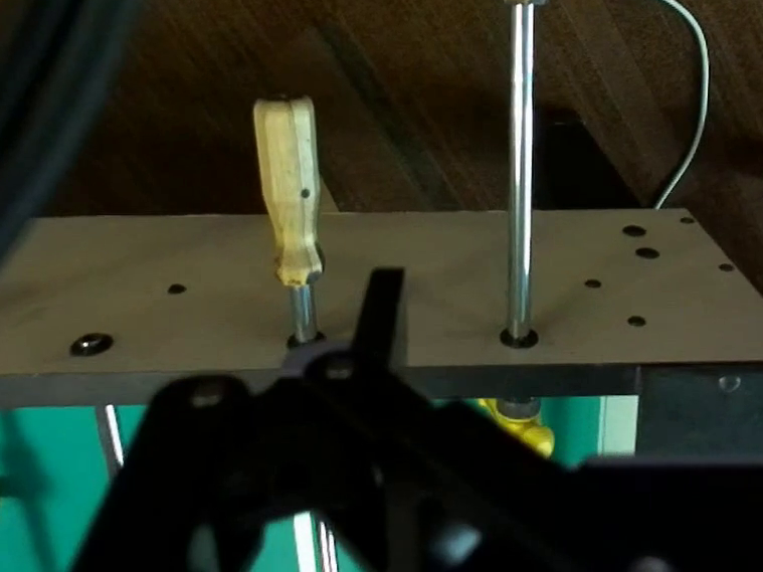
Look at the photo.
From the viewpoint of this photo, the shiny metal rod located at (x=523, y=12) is 0.436 m away.
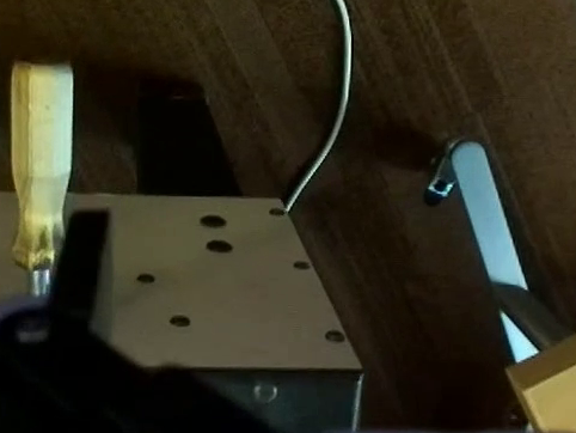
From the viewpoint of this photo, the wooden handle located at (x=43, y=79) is 0.489 m away.
